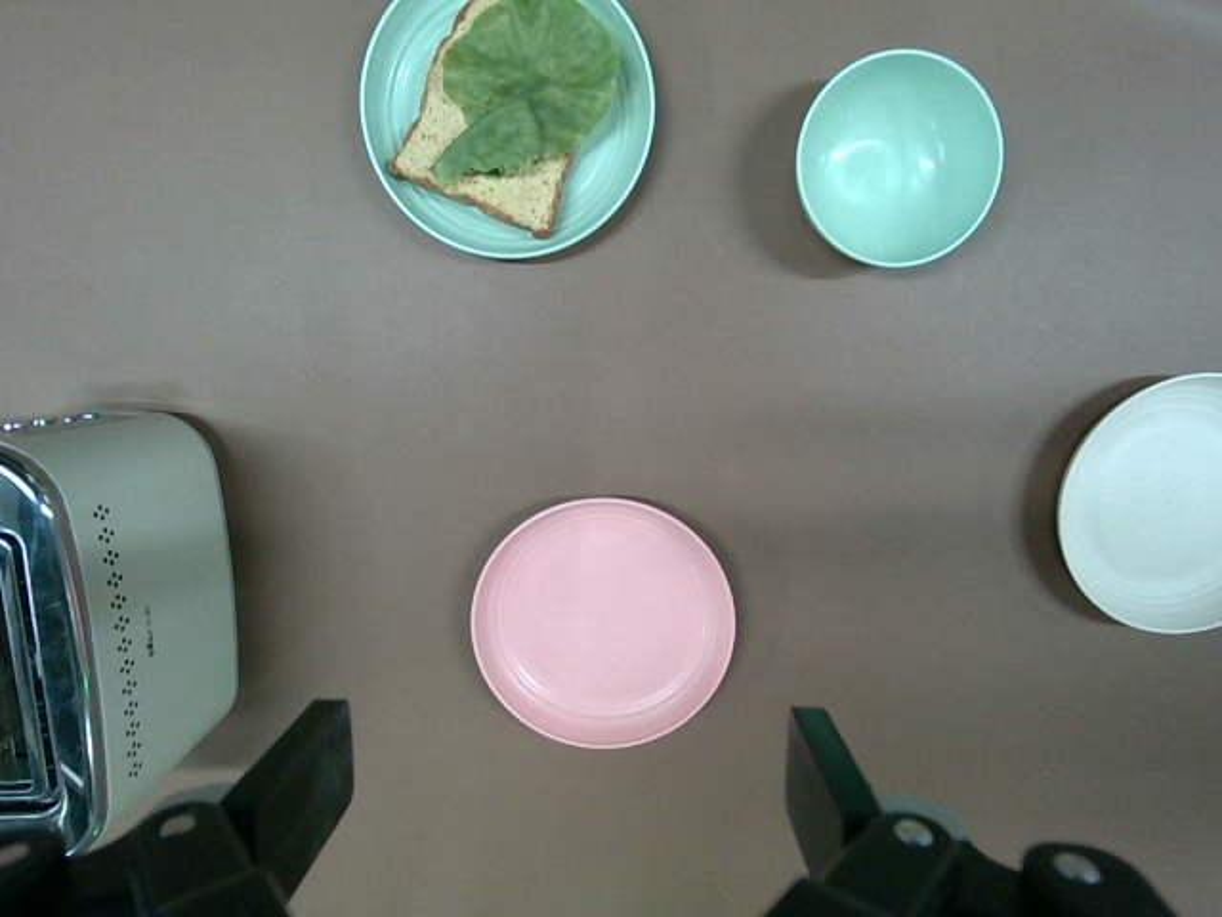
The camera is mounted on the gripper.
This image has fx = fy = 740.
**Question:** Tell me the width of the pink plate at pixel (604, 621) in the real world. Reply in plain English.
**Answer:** Something like 201 millimeters.

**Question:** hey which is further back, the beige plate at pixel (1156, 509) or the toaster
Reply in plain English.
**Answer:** Probably the beige plate.

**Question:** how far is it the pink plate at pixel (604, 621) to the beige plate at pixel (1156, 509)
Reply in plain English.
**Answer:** It's about 421 millimeters.

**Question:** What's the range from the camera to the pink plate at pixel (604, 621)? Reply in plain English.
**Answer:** Somewhere near 573 millimeters.

